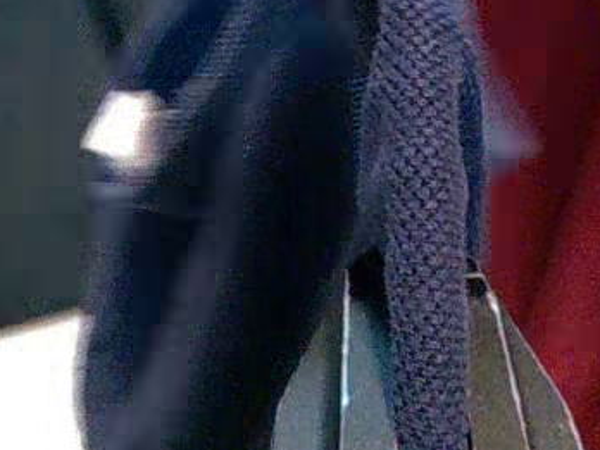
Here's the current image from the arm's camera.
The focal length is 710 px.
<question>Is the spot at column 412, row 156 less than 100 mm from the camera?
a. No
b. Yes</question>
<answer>b. Yes</answer>
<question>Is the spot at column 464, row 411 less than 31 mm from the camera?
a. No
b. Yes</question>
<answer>a. No</answer>
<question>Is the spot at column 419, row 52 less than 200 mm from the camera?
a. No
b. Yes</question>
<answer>b. Yes</answer>
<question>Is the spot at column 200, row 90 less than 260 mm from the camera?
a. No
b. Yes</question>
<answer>b. Yes</answer>
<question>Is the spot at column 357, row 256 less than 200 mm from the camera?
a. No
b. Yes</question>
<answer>b. Yes</answer>
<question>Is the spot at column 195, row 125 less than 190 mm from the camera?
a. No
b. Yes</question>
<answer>b. Yes</answer>
